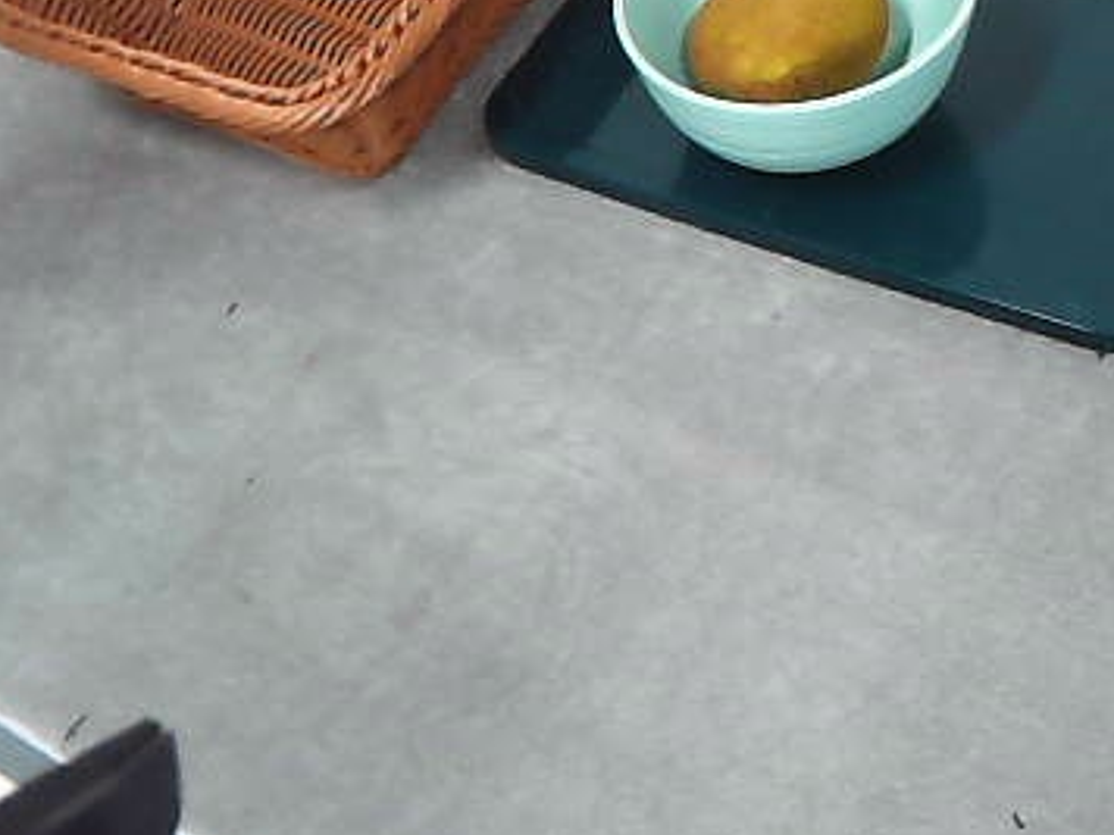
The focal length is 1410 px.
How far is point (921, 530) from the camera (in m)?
0.411
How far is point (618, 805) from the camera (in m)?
0.380
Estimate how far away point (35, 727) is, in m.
0.424
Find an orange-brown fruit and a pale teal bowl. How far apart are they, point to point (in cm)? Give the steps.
Orange-brown fruit: pixel (790, 26), depth ≈ 46.3 cm
Pale teal bowl: pixel (855, 123), depth ≈ 44.5 cm
Offset in the image plane ≈ 4.1 cm
Depth offset = 46.3 − 44.5 = 1.8 cm
Distance = √(offset in the image plane² + depth offset²) = √(4.1² + 1.8²) = 4.5 cm
